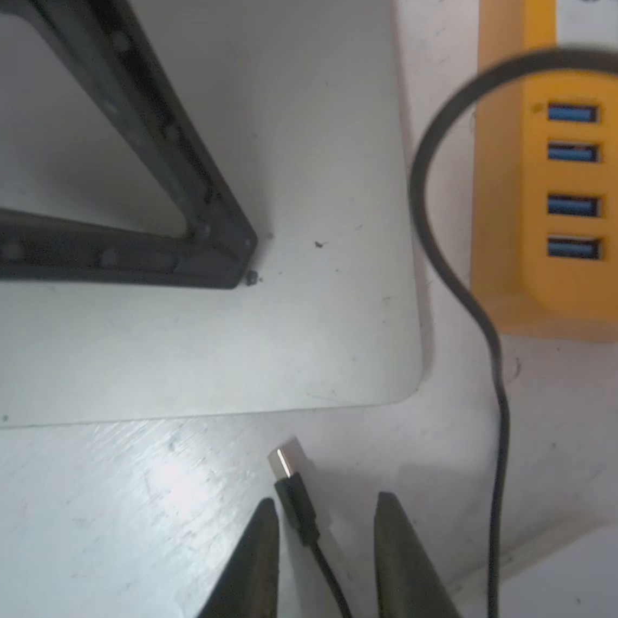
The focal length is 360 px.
range to the yellow adapter from gripper tips - 10.4 centimetres
